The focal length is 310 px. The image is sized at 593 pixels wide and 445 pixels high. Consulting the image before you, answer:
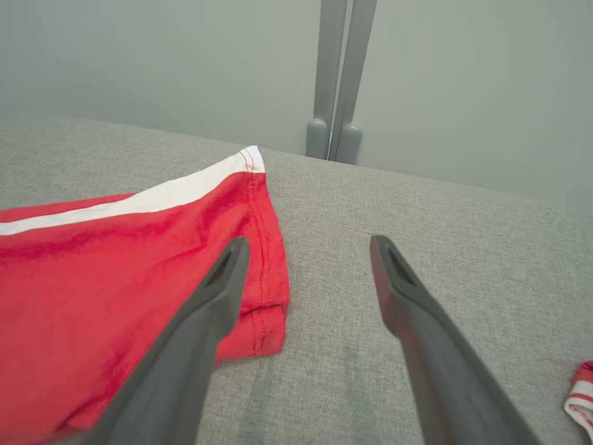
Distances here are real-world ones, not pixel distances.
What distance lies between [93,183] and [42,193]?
41 mm

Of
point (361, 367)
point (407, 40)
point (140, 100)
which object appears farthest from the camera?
point (140, 100)

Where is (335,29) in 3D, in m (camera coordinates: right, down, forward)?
(0.059, -0.288, 0.449)

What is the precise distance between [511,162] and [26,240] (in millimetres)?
679

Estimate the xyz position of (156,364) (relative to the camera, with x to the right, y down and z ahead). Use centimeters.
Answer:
(-2.9, 3.0, 6.4)

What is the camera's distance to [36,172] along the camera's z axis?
28.0 cm

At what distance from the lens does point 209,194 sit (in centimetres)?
23.7

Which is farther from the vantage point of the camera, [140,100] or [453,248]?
[140,100]

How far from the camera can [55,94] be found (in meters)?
0.661

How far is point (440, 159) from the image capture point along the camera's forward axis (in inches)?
22.74

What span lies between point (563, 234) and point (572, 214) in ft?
0.141

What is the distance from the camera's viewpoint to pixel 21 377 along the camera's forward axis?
14.4 cm

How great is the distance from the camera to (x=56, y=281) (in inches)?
7.40

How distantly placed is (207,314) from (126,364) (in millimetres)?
107

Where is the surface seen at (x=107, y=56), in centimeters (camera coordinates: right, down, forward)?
(-35.4, -31.2, 56.3)

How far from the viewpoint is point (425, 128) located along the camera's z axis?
1.762 feet

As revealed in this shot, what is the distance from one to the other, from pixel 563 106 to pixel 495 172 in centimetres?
14.8

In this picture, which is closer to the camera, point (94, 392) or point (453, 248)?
point (94, 392)

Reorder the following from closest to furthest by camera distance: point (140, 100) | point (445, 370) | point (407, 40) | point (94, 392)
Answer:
point (445, 370) → point (94, 392) → point (407, 40) → point (140, 100)

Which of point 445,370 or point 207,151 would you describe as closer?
point 445,370

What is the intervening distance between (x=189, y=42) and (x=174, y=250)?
45.5 centimetres

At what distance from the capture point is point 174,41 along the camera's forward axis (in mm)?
516

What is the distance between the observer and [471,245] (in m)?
0.254
